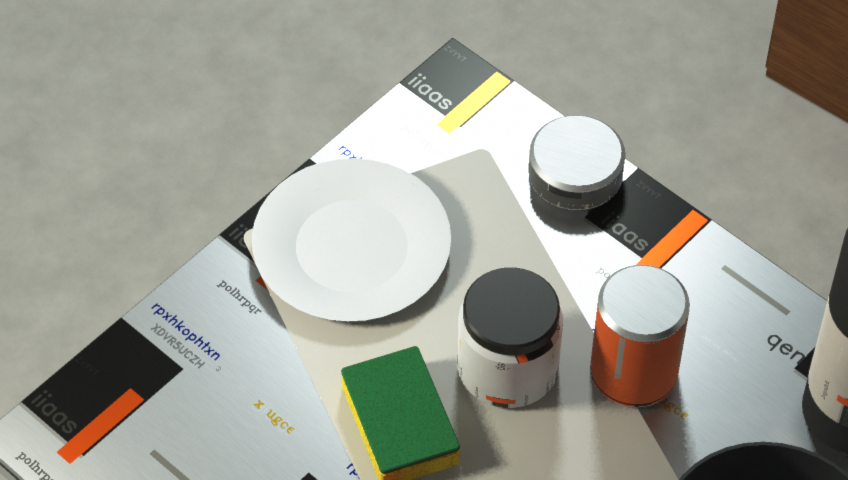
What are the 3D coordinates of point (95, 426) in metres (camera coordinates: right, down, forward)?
(-0.272, 0.154, 1.926)

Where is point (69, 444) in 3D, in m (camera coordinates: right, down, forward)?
(-0.292, 0.168, 1.917)

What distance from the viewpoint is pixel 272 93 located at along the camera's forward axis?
10.737 ft

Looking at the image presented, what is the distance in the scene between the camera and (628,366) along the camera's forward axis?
188.3cm

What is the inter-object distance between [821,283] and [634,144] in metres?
0.331

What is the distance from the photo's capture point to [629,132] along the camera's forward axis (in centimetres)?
323.4

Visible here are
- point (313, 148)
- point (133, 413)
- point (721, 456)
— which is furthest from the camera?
point (313, 148)

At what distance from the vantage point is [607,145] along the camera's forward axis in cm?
205.1

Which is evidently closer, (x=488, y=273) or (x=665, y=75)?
(x=488, y=273)

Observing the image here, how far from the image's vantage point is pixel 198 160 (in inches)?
126.18

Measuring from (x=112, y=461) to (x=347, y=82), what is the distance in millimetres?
1442

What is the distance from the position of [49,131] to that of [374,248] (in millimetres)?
1309

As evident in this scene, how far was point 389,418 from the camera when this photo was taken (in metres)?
1.897

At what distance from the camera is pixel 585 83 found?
3.284m

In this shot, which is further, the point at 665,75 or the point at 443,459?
the point at 665,75

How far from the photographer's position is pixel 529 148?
2.054 meters

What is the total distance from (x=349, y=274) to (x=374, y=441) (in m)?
0.184
